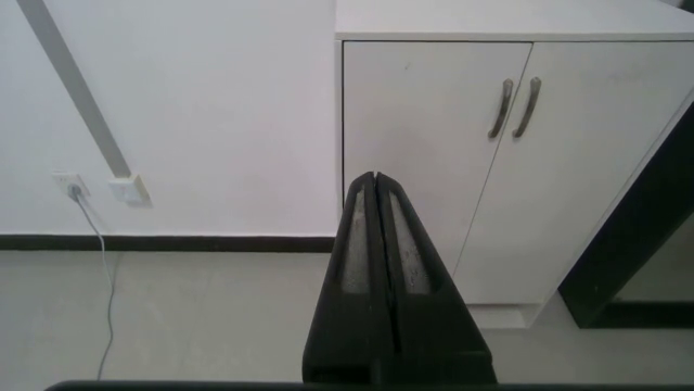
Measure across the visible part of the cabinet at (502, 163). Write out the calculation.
True size ~ 52.7 cm
Endpoints: (343, 163), (645, 163)
Size in pixels = 645 - 343 = 302 px
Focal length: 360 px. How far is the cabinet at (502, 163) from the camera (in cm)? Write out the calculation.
Distance from the camera = focal length * true size / size in pixels = 360 * 52.7 / 302 = 62.8 cm
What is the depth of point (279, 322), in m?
1.038
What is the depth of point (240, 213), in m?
1.099
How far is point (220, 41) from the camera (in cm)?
75.8
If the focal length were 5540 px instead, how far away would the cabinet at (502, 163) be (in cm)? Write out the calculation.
Distance from the camera = focal length * true size / size in pixels = 5540 * 52.7 / 302 = 966.7 cm
